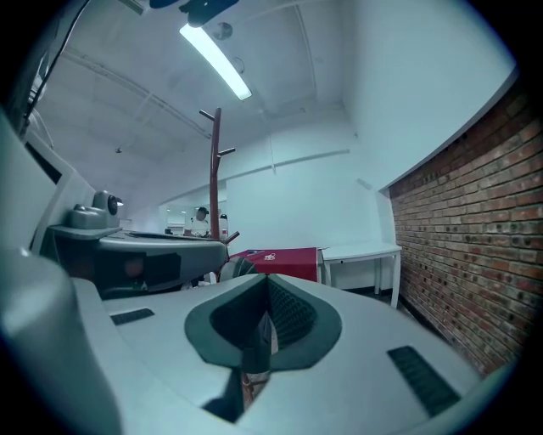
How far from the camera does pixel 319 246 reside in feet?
5.634

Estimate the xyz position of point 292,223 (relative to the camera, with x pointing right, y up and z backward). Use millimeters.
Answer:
(355, -150, -1905)

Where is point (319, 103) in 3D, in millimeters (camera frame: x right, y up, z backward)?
(875, 1895, -1723)

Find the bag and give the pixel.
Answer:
(238,267)

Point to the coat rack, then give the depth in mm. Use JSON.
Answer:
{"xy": [215, 174], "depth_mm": 469}

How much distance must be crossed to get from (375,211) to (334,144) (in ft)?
3.797

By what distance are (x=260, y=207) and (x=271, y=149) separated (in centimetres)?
103.1

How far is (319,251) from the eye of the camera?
4.631 ft

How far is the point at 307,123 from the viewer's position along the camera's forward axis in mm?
1867

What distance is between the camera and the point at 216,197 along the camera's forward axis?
0.468 metres

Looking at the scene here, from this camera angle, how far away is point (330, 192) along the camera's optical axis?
1.713 m

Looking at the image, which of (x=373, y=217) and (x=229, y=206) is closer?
(x=373, y=217)

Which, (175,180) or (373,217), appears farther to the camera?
(175,180)

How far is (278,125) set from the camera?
6.811 ft

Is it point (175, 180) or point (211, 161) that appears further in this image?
point (175, 180)

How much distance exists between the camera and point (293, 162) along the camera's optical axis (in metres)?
1.952

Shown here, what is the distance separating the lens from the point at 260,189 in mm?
2153

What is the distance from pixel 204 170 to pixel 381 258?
3.692m

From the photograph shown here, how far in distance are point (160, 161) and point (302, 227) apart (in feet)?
16.553
